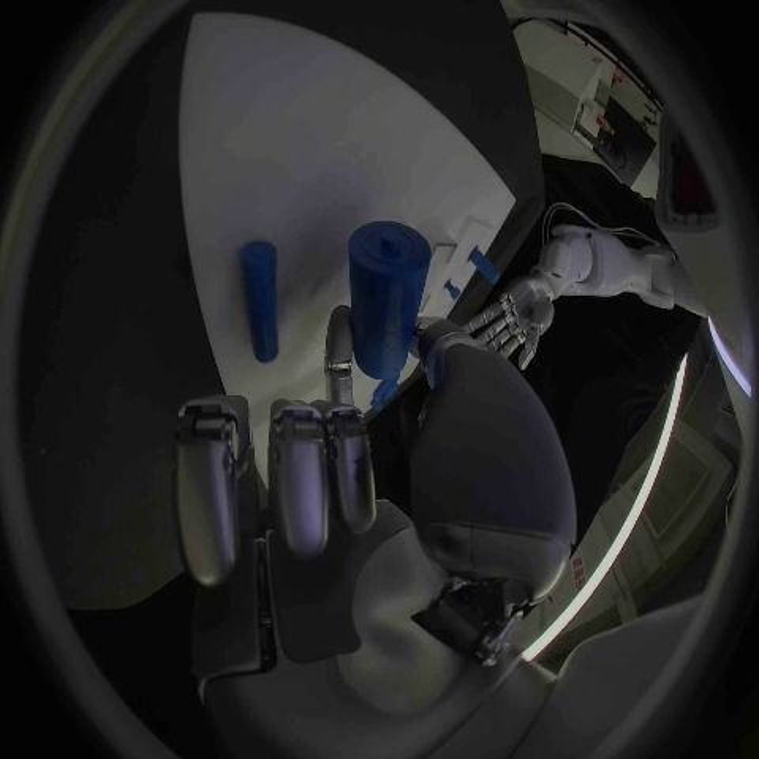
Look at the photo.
What size is the thinner blue peg along its longest edge? Roughly is fine.
I make the thinner blue peg about 5 cm.
what depth is the thinner blue peg at
Roughly is fine.
About 8 cm from the camera.
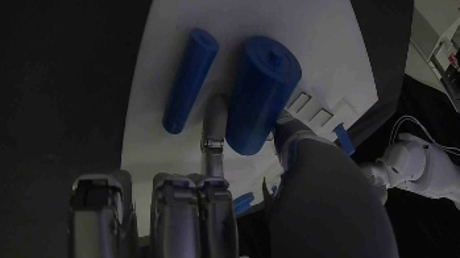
what depth is the thinner blue peg at
Roughly is fine.
About 8 cm from the camera.
